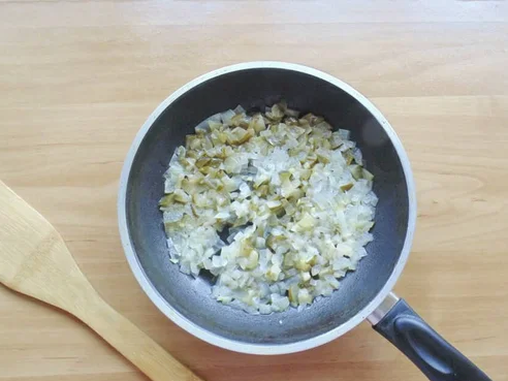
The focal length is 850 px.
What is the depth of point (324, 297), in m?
0.69
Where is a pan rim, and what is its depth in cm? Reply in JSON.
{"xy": [233, 342], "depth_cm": 63.1}
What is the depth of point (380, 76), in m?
0.73
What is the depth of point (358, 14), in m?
0.74
